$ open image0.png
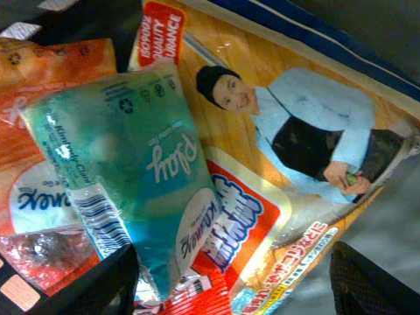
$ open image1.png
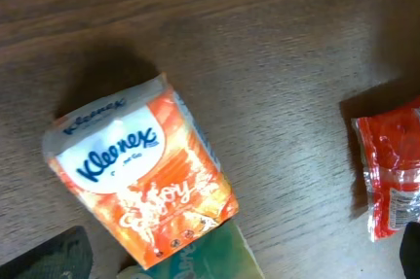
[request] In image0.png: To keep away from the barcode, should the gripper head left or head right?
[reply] right
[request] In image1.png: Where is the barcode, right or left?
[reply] right
